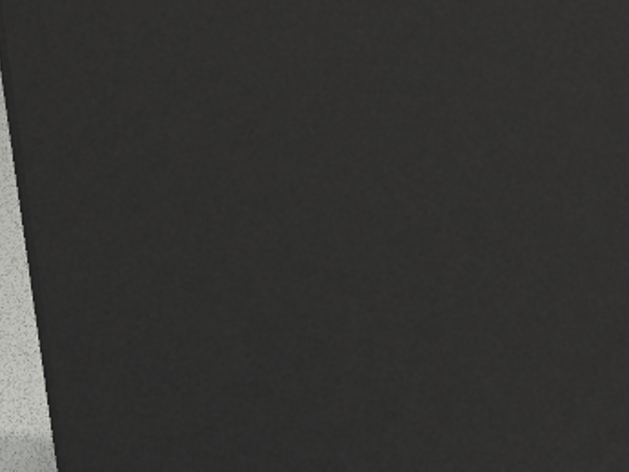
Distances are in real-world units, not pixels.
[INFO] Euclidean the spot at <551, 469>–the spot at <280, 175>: 146 millimeters
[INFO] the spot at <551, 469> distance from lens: 465 millimeters
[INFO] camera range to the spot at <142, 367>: 523 millimeters
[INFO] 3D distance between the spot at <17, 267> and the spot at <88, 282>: 884 millimeters
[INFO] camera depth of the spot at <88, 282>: 517 millimeters
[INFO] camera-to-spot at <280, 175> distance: 463 millimeters
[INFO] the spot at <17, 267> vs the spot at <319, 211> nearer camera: the spot at <319, 211>
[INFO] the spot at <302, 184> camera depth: 461 millimeters
